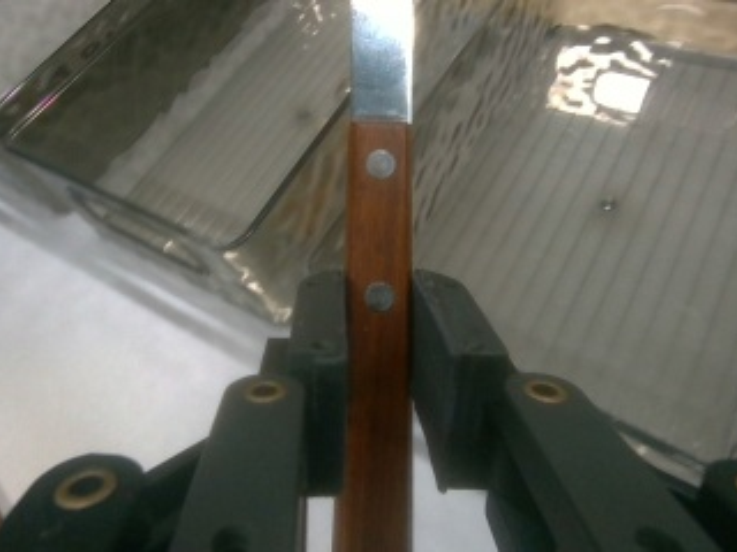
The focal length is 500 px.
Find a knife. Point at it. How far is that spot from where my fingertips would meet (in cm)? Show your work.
Where the fingertips would meet: pixel (372, 305), depth ~ 11.2 cm
Knife: pixel (371, 511), depth ~ 8.3 cm
Ahead = object depth - fingertip depth = 8.3 - 11.2 = -2.9 cm
Right of the fingertips ~ -0.2 cm
Down from the fingertips ~ 3.3 cm
Straight-line distance = sqrt(ahead**2 + right**2 + down**2) = sqrt((-2.9)**2 + (-0.2)**2 + 3.3**2) = 4.4 cm
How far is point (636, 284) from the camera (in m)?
0.224
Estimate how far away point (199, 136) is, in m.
0.328
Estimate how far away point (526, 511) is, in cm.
6.1
